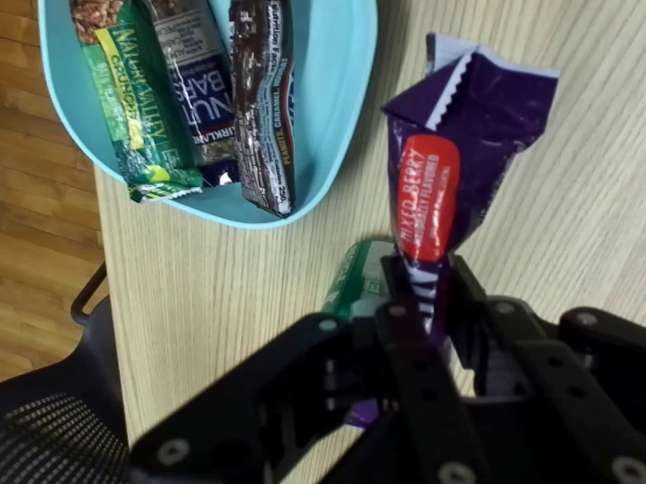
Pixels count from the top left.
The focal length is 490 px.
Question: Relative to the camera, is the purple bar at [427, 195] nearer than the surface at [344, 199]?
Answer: yep

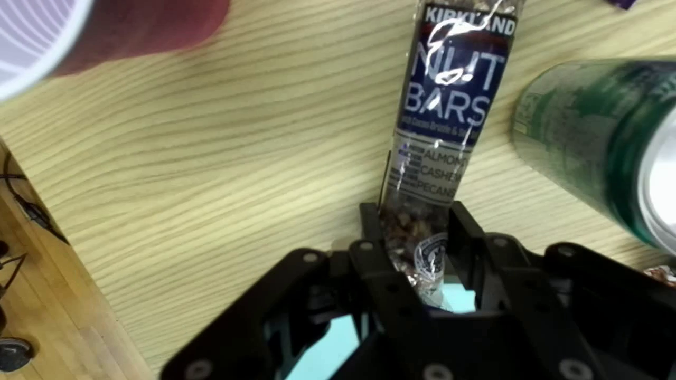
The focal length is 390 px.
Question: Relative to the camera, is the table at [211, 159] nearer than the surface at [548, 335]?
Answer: nope

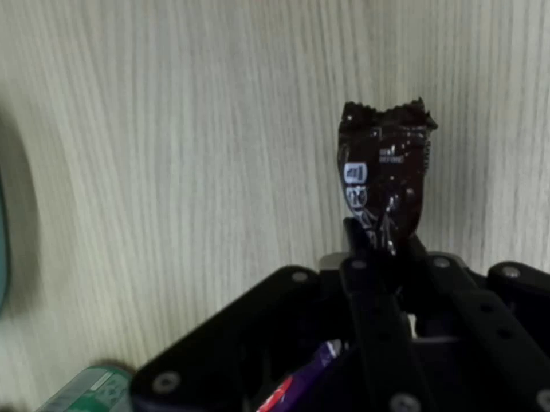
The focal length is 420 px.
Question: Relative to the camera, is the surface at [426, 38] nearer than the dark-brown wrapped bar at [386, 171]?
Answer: nope

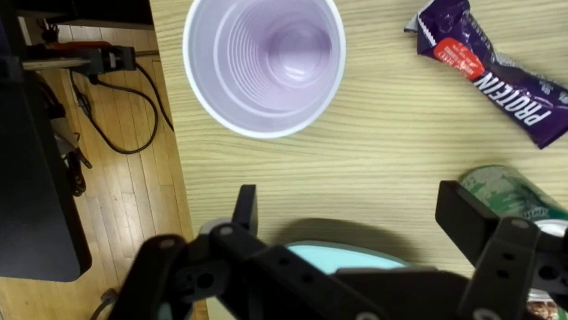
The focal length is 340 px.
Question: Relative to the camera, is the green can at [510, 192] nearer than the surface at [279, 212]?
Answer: yep

